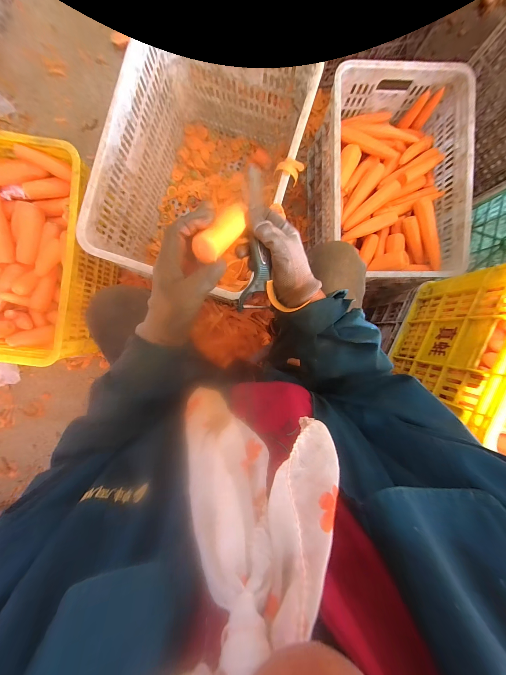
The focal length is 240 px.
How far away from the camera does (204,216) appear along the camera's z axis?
247 mm

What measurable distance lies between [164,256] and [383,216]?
72.2 cm

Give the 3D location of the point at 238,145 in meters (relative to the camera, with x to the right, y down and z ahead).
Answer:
(-0.052, -0.713, 0.872)

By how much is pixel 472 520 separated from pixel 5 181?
1.073 meters

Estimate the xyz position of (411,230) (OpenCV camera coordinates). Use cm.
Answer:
(46.9, -31.7, 69.5)

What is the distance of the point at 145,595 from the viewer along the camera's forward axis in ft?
0.357

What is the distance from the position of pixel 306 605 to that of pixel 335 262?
431 mm

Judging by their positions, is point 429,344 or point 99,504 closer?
point 99,504

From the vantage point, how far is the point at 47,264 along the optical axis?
64.4 centimetres

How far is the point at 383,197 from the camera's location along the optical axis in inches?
27.67

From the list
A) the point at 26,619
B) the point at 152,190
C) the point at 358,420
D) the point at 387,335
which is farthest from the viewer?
the point at 152,190

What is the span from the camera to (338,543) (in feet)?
0.481

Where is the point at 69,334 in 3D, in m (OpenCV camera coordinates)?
(-0.481, -0.009, 0.616)

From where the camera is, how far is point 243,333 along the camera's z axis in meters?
0.751

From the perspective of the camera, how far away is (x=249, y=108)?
765mm

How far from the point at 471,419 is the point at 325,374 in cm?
26.8

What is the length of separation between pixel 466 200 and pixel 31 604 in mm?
1023

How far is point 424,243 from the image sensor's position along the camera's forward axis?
696mm

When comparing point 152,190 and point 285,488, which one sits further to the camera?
point 152,190

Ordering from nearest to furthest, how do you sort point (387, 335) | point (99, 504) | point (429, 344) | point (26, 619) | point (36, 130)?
point (26, 619)
point (99, 504)
point (429, 344)
point (387, 335)
point (36, 130)

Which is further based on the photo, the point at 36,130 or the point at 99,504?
the point at 36,130

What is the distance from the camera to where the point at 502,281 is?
0.429 m

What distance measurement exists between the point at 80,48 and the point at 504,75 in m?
1.389
